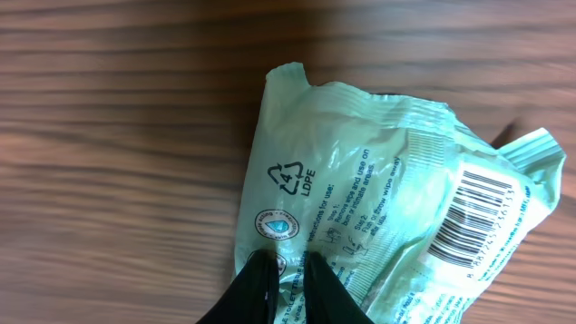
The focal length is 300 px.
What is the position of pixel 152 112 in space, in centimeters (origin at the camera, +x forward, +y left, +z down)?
(9.0, 4.1, -1.5)

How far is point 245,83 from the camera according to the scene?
8.5cm

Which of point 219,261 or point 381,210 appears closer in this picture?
point 381,210

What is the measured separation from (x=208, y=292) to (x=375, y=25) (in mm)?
117

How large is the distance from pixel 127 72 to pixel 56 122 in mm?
32

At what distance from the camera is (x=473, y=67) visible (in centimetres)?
7.9

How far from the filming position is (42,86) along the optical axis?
8.9 cm

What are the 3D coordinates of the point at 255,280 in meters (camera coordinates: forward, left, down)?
(0.073, 0.008, 0.029)

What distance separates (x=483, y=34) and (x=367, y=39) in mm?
30

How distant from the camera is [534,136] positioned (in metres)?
0.09

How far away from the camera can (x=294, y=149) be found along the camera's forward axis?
77 millimetres

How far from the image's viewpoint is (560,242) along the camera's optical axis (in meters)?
0.10

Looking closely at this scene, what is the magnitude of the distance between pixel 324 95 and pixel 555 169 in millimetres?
70

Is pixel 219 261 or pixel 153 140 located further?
pixel 219 261

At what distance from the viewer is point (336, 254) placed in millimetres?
88

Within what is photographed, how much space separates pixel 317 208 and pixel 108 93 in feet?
0.23

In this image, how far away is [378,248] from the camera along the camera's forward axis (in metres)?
0.09

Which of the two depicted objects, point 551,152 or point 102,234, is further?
point 102,234

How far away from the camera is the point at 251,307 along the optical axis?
6.2 centimetres

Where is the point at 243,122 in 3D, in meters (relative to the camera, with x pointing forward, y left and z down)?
(0.090, 0.013, -0.012)

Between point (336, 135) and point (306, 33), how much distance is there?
28 mm
